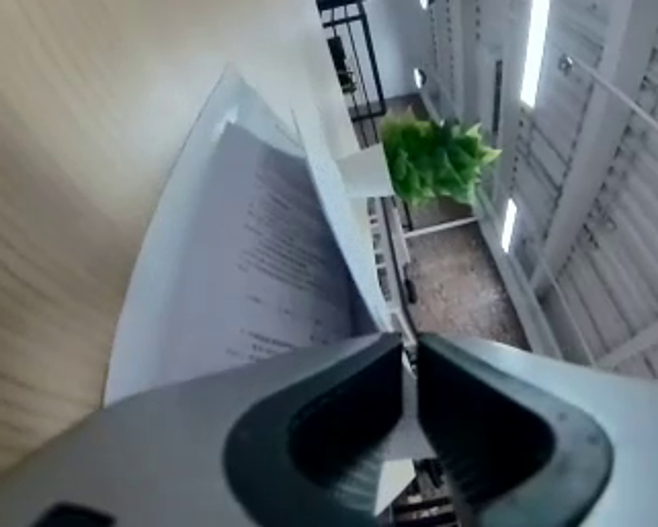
farther from lens, the point at [656, 163] or the point at [597, 152]:
The point at [597, 152]
farther from lens, the point at [507, 66] or the point at [638, 95]:
The point at [507, 66]
farther from lens, the point at [577, 35] or the point at [218, 310]:
The point at [577, 35]
viewer distance to the point at [511, 42]:
2.61 m
Euclidean the point at [511, 42]–the point at [507, 66]:
0.34 m
the point at [656, 163] → the point at [218, 310] length:
2.94 m
the point at [597, 152] distance from the point at [577, 35]:
1.20 m
